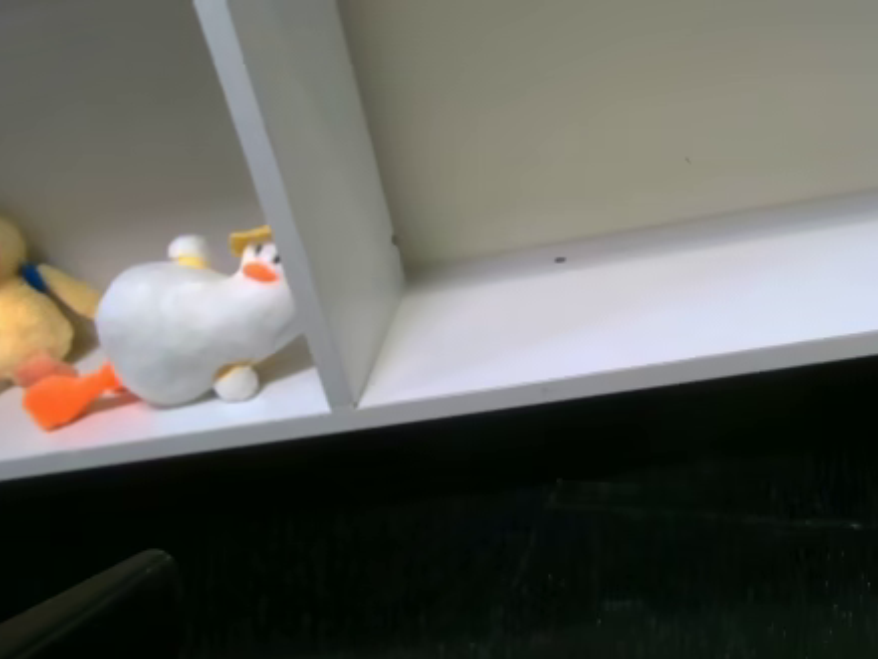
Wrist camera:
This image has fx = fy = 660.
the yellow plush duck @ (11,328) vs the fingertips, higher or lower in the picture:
Higher
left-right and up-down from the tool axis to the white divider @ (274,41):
100mm to the left, then 67mm up
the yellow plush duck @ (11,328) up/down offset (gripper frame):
98mm down
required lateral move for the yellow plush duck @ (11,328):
Left
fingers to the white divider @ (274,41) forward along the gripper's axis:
242mm
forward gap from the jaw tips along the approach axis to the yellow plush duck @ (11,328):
301mm
